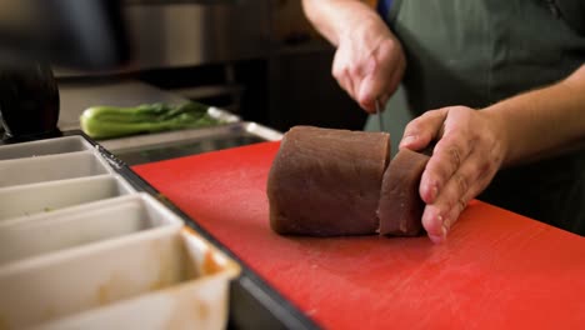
[request] distance from camera to the green vegetable at pixel (144, 119)?
[reply] 1.5 metres
